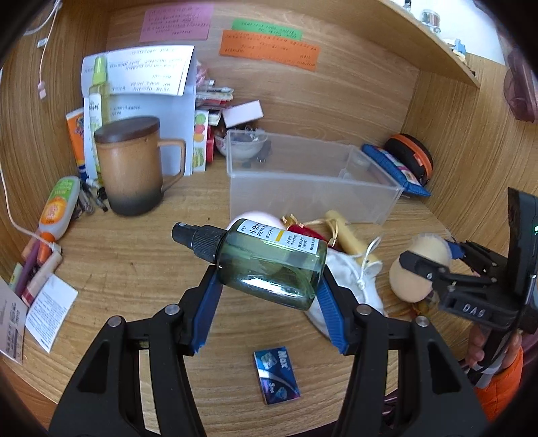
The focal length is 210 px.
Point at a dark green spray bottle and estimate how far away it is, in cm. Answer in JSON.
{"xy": [269, 263], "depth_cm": 9.7}
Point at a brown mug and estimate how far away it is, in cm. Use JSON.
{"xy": [127, 145], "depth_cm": 17.3}
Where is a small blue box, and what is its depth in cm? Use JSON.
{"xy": [273, 364], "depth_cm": 13.0}
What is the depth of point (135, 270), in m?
0.176
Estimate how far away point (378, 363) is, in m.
0.045
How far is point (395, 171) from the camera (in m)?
0.398
